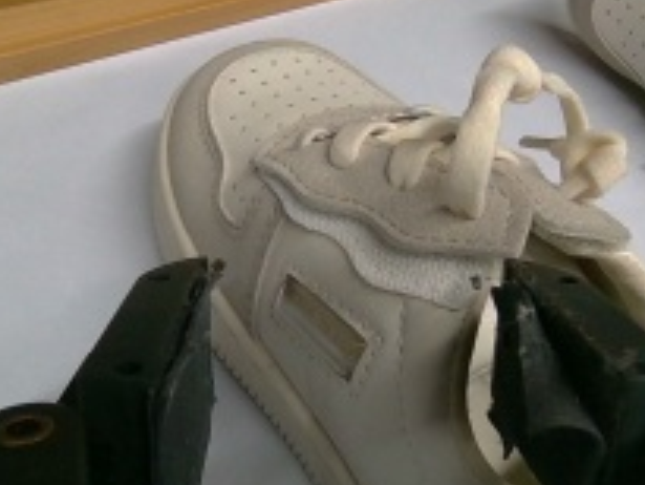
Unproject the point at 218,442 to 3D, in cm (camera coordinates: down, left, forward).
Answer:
(4.5, 2.3, 15.1)

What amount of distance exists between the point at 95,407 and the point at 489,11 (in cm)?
26.4

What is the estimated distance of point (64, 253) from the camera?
0.553 ft

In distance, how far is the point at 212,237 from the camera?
5.56 inches

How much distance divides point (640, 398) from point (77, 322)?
127 mm

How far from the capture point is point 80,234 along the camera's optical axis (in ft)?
0.569

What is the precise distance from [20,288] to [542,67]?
8.35 inches

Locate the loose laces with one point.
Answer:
(561, 155)

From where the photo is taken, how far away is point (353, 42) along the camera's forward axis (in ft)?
0.828

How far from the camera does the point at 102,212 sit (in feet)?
0.587

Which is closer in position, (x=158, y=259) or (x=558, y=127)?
(x=158, y=259)

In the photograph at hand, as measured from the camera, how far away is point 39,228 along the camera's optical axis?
171 mm

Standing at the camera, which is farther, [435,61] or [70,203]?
[435,61]

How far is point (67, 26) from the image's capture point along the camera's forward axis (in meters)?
0.204

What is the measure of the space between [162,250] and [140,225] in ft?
0.058

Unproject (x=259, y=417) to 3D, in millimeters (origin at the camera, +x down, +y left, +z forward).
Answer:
(41, 15, 157)

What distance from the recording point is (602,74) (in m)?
0.284

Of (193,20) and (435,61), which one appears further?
(435,61)
